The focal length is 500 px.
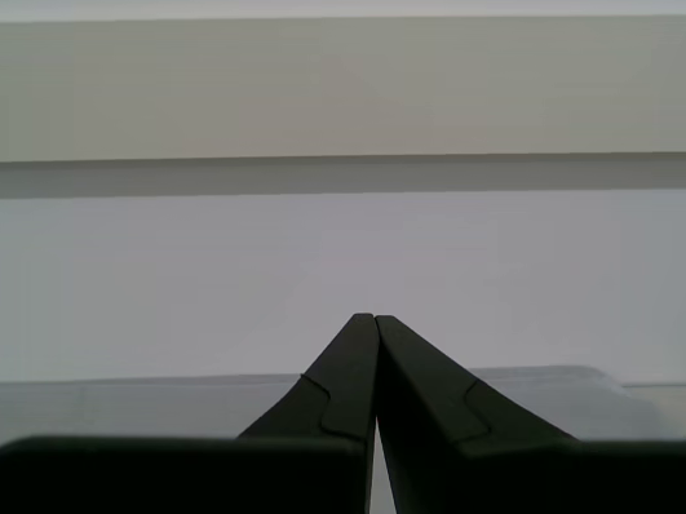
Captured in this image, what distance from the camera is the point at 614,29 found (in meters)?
0.41

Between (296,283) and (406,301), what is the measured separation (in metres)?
0.12

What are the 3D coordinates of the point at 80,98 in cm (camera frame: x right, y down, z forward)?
(-22.3, -13.5, 41.3)

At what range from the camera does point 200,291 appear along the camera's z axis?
0.54 meters

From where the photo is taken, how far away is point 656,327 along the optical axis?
570mm

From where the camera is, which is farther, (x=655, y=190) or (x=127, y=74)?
(x=655, y=190)

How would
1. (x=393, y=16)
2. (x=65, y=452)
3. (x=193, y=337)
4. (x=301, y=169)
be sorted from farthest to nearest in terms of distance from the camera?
(x=193, y=337) > (x=301, y=169) > (x=393, y=16) > (x=65, y=452)

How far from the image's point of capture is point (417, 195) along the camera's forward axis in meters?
0.50

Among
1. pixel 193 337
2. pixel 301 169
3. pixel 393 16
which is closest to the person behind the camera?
pixel 393 16

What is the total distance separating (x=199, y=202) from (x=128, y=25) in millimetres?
173

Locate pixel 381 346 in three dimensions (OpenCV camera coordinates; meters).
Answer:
(0.007, 0.016, 0.089)

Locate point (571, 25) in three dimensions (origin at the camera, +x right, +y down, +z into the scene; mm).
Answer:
(186, -189, 403)

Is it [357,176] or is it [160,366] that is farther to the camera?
[160,366]

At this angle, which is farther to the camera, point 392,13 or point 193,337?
point 193,337

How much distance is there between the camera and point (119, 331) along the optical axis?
555mm

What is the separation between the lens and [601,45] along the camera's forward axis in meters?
0.41

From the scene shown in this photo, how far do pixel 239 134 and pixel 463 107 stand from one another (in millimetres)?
194

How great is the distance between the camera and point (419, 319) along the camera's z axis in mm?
557

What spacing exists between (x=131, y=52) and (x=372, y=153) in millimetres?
218

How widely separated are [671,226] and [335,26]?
1.314 feet

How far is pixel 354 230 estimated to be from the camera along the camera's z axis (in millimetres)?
516

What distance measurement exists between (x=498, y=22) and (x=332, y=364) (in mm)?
401

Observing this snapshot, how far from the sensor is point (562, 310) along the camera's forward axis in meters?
0.56
